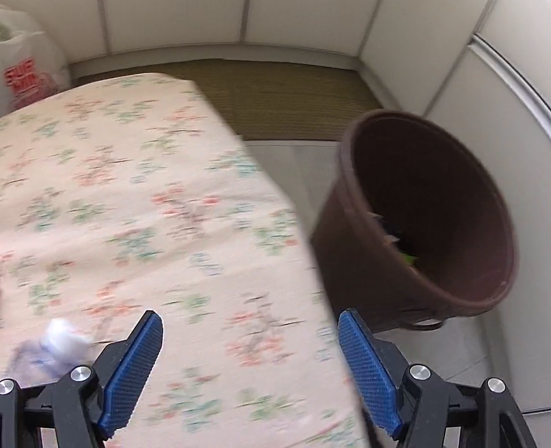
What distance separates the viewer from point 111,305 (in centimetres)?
18.6

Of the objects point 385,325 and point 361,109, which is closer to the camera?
point 385,325

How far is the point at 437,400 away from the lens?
5.8cm

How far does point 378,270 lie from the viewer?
0.247 metres

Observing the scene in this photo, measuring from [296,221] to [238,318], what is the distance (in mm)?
104

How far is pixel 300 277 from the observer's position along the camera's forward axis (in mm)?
230

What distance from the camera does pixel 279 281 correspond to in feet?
0.735

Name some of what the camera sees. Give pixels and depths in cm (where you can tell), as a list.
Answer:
- white plastic bag (7, 67)
- floral cloth (144, 193): 23.9 cm
- brown bin (435, 212): 41.5 cm

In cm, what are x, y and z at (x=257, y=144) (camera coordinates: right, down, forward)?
(-3.9, -18.4, 65.6)

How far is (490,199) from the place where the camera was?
0.320 m

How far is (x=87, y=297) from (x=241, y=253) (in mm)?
130

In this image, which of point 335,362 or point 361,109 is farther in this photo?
point 361,109

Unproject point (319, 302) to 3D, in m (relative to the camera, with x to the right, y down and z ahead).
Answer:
(0.036, 0.062, 0.223)

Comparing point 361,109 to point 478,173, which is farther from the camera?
point 361,109

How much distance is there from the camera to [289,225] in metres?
0.255

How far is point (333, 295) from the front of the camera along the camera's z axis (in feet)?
1.179

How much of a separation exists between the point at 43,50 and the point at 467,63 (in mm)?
1015

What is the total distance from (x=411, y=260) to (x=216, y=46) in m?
0.799
